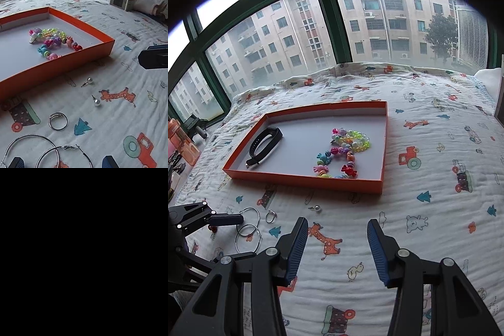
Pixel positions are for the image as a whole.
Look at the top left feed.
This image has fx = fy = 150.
I wonder if the printed bedspread at (148, 100) is further away from the camera than the orange tray at (13, 86). Yes
is the surface at (158, 32) nearer to camera compared to the surface at (138, 132) No
What's nearer the camera in this picture, the surface at (143, 37) or the surface at (54, 132)? Tell me briefly. The surface at (54, 132), by the look of it.
Do you think the surface at (158, 19) or the surface at (59, 95) is closer to the camera? Tell me briefly. The surface at (59, 95) is in front.
What distance is the surface at (91, 0) from the camera at, in centimeters? Tell me briefly. Roughly 51.1 cm.
